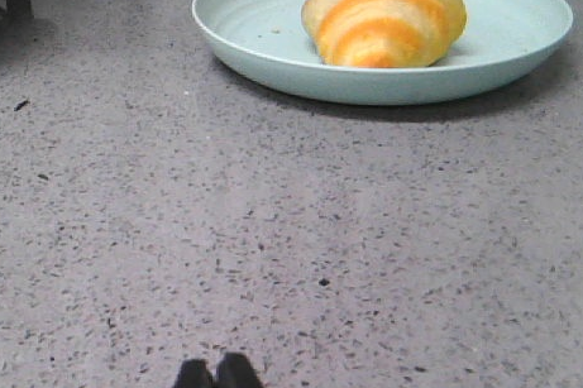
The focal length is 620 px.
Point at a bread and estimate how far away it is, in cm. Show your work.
Position in the image: (388, 10)
Edges: (302, 10), (464, 10)
Apparent size = 464 − 302 = 162 px
Real size ≈ 8.3 cm
Distance = focal length × real size / apparent size = 620 × 8.3 / 162 = 31.8 cm
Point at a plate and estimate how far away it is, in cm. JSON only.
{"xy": [245, 10], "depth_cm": 40.0}
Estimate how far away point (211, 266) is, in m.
0.213
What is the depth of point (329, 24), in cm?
31.8
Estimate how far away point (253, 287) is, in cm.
20.4
